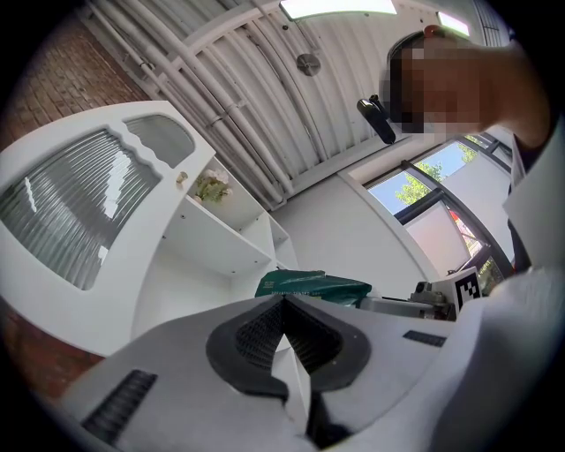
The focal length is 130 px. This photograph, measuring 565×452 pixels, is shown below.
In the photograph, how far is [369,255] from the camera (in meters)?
0.921

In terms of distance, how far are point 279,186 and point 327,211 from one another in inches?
29.05

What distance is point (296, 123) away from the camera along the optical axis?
1314mm

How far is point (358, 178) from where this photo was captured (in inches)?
63.55

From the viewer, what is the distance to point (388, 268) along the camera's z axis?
0.795 m

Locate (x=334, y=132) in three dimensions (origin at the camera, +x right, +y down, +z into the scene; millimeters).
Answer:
(641, -1168, 1429)

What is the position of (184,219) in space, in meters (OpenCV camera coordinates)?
(-0.271, -0.015, 0.314)

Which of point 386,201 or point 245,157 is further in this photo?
point 386,201

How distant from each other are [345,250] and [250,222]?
80.1 centimetres

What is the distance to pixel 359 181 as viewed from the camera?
1643 mm

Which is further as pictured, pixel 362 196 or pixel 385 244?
pixel 362 196

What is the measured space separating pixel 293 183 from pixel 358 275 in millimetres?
1342

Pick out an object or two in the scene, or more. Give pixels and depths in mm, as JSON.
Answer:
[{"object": "small plant", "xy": [210, 185], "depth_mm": 465}]

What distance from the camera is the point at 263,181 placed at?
1287 mm

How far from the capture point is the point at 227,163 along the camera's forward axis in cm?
113.8

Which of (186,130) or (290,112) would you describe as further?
(290,112)

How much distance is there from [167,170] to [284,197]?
135.7 cm

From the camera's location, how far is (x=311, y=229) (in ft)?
4.404
